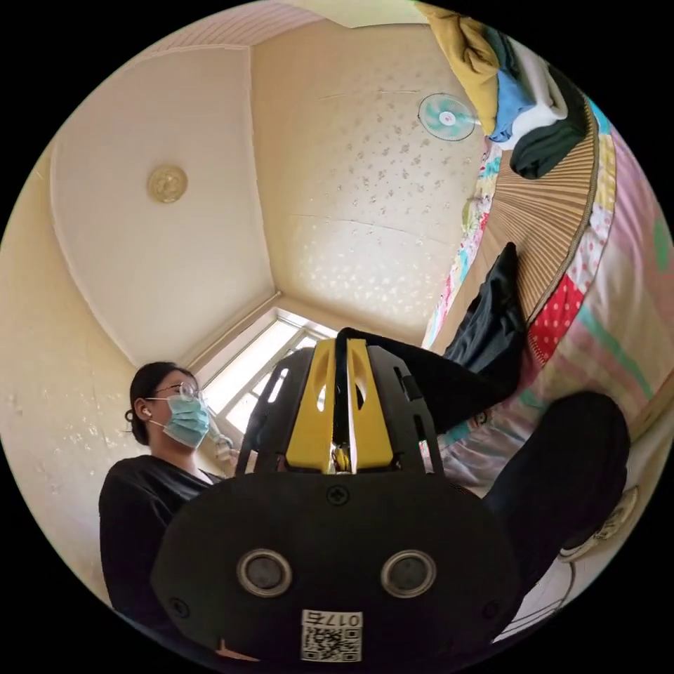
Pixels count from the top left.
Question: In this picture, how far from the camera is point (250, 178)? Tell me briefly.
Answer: The z-distance from the camera to point (250, 178) is 2.0 m.

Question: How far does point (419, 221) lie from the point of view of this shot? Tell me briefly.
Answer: Point (419, 221) appears at a camera distance of 1.7 m.

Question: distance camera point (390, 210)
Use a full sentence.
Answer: Relative to the camera, point (390, 210) sits at a depth of 1.8 m.

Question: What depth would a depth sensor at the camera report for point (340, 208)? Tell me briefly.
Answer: The range from the camera to point (340, 208) is 2.0 m.

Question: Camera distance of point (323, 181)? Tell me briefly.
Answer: The image puts point (323, 181) at a depth of 1.8 m.

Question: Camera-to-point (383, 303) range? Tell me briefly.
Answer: The camera sees point (383, 303) at a depth of 2.7 m.

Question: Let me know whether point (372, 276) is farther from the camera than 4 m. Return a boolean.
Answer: False

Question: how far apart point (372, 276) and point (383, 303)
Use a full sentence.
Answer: Taking depth into account, point (372, 276) and point (383, 303) are 0.4 m apart.

